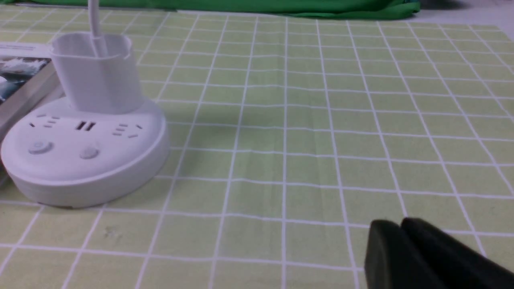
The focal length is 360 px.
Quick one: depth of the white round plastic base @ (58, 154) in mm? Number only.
293

